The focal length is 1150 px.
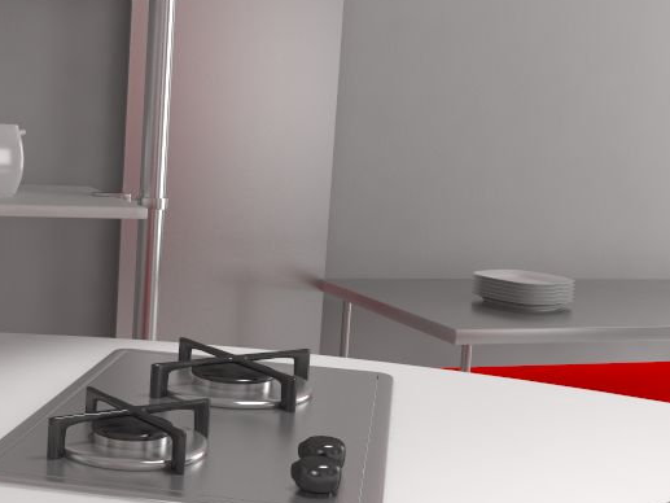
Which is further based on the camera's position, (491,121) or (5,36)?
(491,121)

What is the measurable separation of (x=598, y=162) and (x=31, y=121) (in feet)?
5.85

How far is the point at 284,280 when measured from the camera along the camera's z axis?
10.5ft

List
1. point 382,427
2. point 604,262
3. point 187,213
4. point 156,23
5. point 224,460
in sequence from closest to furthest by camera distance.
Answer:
1. point 224,460
2. point 382,427
3. point 156,23
4. point 187,213
5. point 604,262

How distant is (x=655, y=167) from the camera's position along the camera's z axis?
3.79 meters

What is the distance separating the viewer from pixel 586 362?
3.78 metres

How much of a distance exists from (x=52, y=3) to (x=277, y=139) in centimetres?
70

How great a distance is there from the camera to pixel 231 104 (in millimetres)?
3054

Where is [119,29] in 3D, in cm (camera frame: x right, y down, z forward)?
(-56, -58, 296)

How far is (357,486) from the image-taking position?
2.78 ft

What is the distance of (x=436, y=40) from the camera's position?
3378mm

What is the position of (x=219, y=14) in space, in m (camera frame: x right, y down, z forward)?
(-0.30, -0.62, 3.01)

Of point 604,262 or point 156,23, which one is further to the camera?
point 604,262

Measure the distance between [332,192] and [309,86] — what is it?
1.08 feet

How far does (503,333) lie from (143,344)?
1.53 m

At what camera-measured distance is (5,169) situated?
8.10ft

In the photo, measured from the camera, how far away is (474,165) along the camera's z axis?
350 centimetres

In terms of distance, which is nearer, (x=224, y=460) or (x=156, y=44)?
(x=224, y=460)

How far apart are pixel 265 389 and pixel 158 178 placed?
66.7 inches

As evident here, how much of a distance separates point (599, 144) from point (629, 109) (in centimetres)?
15

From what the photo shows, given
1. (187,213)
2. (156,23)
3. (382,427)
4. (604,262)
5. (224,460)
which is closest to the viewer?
(224,460)

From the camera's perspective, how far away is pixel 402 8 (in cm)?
332

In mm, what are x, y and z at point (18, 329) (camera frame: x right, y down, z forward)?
(-829, 207, 2955)
